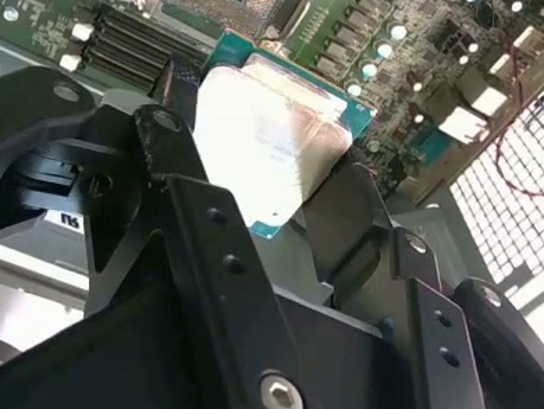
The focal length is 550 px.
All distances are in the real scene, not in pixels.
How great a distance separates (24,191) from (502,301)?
96mm

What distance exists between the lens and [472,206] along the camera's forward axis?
309mm

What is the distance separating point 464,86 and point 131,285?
0.272 meters

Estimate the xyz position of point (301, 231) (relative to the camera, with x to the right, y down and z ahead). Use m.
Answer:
(0.016, 0.015, 0.327)

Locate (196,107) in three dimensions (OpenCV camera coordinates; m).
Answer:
(-0.018, -0.024, 0.132)

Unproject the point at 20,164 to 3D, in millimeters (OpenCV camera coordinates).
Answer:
(-46, -7, 96)

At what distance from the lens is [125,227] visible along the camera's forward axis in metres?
0.103

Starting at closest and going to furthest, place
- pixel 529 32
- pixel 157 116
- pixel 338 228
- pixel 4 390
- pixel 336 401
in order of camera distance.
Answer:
pixel 4 390 < pixel 336 401 < pixel 157 116 < pixel 338 228 < pixel 529 32

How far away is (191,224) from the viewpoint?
8.1cm

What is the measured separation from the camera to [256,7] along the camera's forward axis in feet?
0.947

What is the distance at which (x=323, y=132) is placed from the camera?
14.1 cm

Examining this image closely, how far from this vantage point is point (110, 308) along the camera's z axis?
73 mm

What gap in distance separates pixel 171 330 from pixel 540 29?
0.295m

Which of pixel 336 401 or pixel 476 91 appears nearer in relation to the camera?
pixel 336 401

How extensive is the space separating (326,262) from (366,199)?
0.060 feet

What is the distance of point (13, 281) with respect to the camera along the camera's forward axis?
0.206 m

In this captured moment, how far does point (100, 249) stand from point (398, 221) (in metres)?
0.244

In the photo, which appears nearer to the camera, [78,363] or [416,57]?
[78,363]

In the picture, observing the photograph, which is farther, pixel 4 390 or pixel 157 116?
pixel 157 116

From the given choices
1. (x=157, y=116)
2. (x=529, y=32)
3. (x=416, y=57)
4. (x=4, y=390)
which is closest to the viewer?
(x=4, y=390)

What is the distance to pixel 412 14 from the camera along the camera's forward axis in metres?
0.300

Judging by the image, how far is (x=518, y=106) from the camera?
0.988 feet
